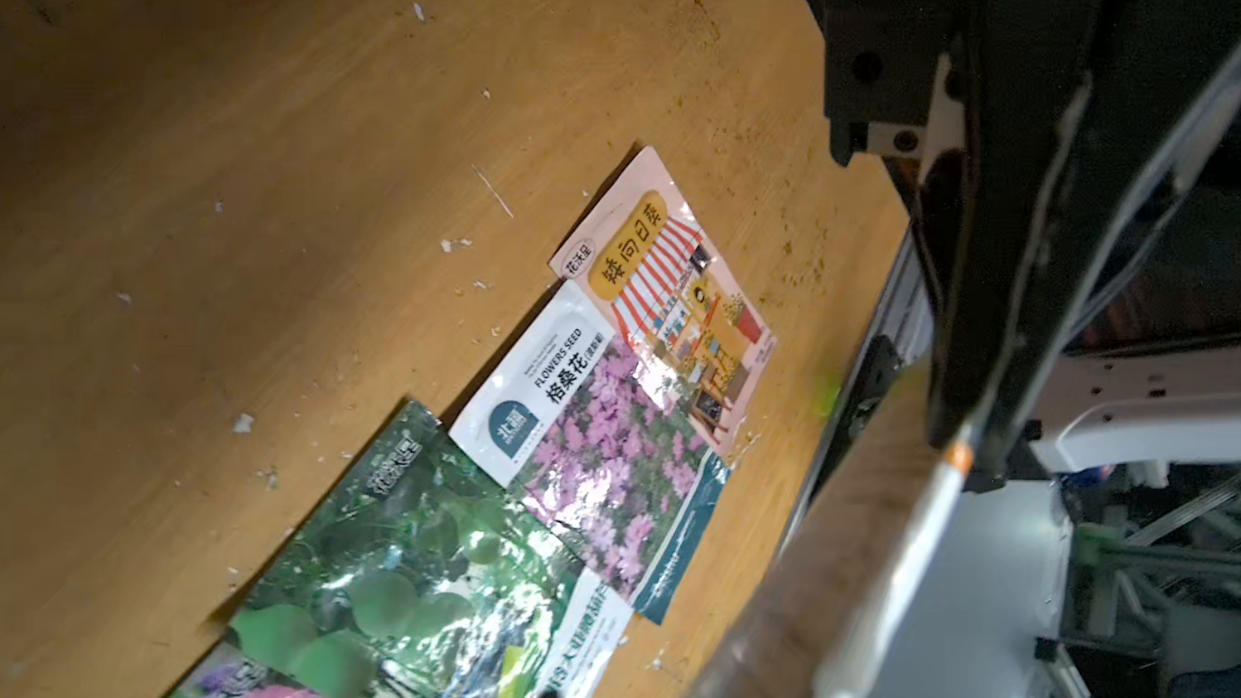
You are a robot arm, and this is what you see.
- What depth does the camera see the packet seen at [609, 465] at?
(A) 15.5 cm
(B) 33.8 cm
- (B) 33.8 cm
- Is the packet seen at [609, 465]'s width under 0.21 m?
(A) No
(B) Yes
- (B) Yes
